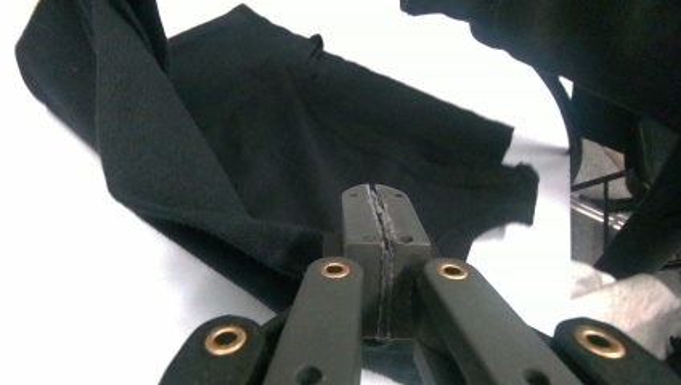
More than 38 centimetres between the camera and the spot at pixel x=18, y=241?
no

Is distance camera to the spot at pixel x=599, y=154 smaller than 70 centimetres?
no

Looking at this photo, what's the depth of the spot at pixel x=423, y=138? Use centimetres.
Maybe 29.2 centimetres.

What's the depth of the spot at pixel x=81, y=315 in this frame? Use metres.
It's roughly 0.163 metres from the lens.

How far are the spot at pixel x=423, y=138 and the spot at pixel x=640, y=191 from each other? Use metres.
Around 0.792 metres.

